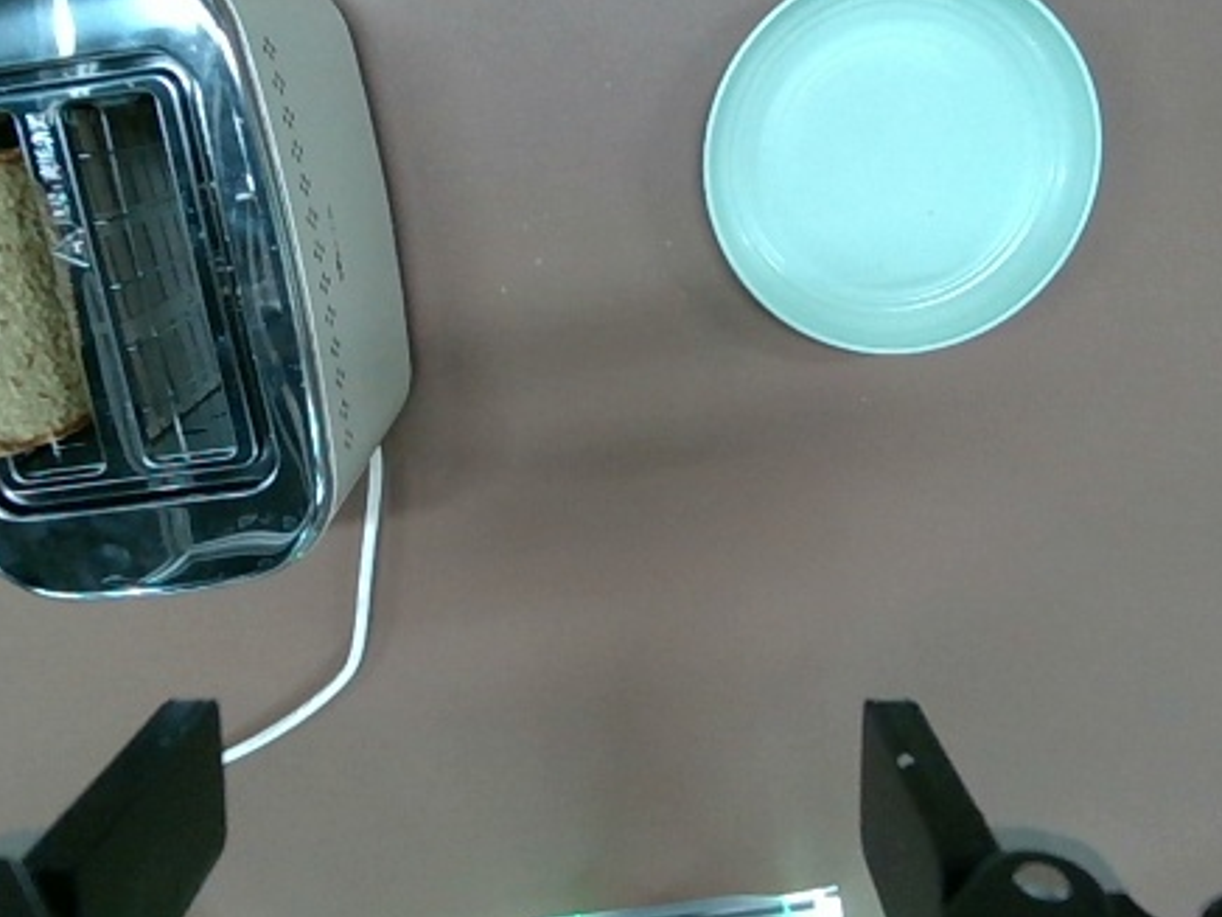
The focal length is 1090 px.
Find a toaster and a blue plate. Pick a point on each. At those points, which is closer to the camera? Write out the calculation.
Toaster: at (177, 96), depth ≈ 38.3 cm
Blue plate: at (906, 130), depth ≈ 55.6 cm
Comparison: 38.3 < 55.6
Closer: toaster
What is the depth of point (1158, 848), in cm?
66.2
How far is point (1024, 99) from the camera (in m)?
0.55
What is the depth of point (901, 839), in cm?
12.8
